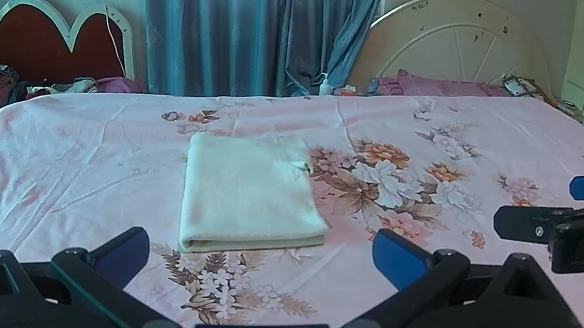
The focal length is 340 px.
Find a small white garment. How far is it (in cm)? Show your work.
Pixel: (246, 189)
Edges: (184, 191), (313, 199)
Span in pixels = √((313 − 184)² + (199 − 191)²) = 129 px
Physical span ≈ 18.0 cm
Distance = focal length × physical span ÷ span in pixels = 340 × 18.0 ÷ 129 = 47.4 cm
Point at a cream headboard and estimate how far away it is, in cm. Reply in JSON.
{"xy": [449, 35], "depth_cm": 187.5}
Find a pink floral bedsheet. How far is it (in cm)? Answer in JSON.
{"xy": [59, 172], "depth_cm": 53.0}
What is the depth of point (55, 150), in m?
0.589
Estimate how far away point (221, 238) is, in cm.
40.2
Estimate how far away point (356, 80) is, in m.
1.979
